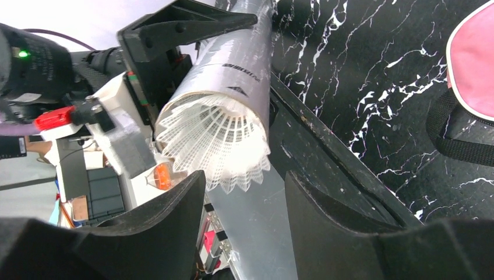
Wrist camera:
**Question:** Sweeping sideways from the photo's centre, which direction gets you to the edge without ever passing the bag seen at (469, 93), left or right?
**Answer:** Left

**Question:** The bag seen at (469, 93) never gets reached by a sideways scan starting at the image centre if the scan goes which way, left or right?
**Answer:** Left

